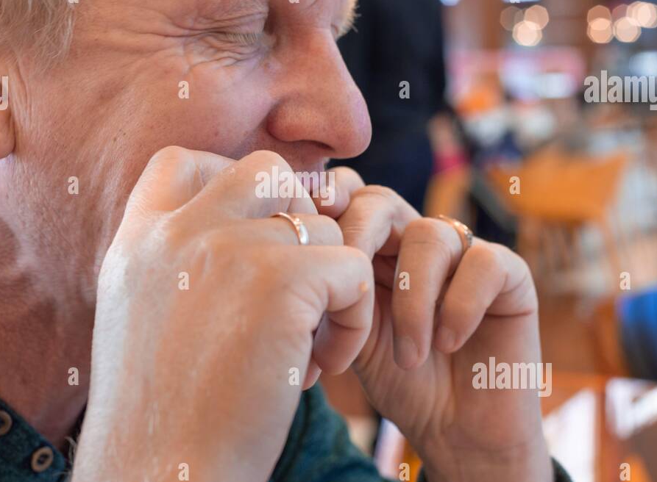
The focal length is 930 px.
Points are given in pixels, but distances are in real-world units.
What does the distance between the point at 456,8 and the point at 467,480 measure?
1101cm

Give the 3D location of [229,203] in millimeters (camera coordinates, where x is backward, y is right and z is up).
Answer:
(-597, -64, 24)

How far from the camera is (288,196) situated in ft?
2.07

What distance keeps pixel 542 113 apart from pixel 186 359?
30.0 feet

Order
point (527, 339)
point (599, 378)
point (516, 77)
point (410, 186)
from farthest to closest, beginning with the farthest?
point (516, 77), point (410, 186), point (599, 378), point (527, 339)

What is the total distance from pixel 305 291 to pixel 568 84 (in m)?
11.3

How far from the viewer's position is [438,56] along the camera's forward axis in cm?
241

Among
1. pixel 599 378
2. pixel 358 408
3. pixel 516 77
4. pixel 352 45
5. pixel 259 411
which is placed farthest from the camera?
pixel 516 77

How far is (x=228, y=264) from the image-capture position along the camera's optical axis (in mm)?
566

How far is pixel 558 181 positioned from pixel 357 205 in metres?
4.11

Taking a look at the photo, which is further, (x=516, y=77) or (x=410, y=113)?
(x=516, y=77)

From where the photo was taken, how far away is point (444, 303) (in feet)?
2.64

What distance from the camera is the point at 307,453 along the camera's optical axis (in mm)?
1069

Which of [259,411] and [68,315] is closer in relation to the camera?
[259,411]

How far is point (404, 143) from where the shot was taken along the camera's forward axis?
5.72ft

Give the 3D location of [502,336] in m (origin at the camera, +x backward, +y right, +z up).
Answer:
(-0.90, 0.17, -0.09)

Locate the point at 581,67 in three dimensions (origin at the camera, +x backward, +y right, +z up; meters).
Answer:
(-12.88, 3.49, 2.39)

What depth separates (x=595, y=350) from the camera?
225 centimetres

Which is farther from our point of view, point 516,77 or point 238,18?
point 516,77

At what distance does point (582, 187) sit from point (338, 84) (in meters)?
4.12

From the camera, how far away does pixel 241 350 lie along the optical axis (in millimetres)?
559

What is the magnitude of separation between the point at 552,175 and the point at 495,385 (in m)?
4.00

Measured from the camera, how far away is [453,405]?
936mm
